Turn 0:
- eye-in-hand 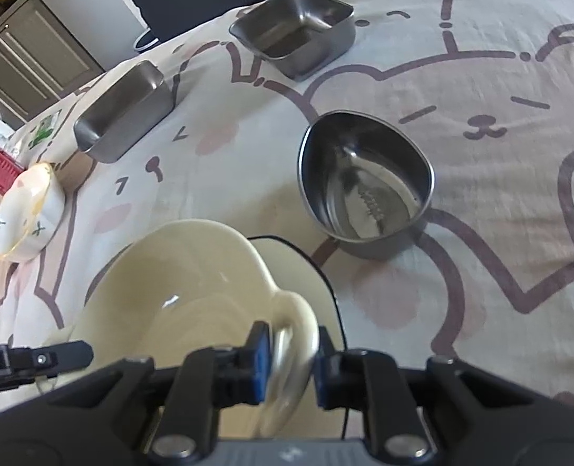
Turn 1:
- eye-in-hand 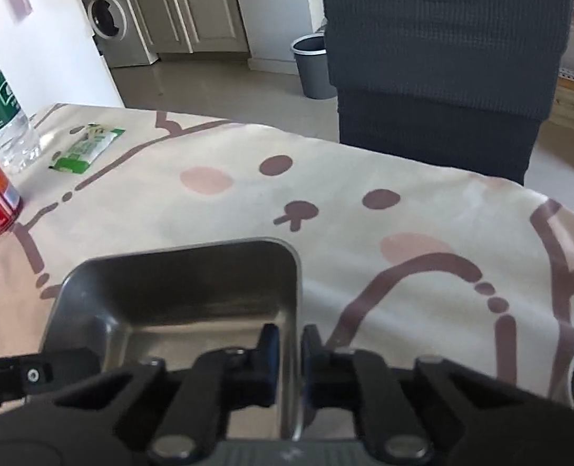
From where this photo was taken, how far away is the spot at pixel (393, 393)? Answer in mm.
72 mm.

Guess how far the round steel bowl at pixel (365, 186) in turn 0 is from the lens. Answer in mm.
292 mm.

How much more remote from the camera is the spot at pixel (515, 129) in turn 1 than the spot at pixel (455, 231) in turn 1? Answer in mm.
338 mm.

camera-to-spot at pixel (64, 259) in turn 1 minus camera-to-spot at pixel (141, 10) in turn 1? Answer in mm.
-1930 mm.

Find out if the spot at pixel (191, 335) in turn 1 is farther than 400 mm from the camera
No.

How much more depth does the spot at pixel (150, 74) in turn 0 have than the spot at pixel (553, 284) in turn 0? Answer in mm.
267 mm.

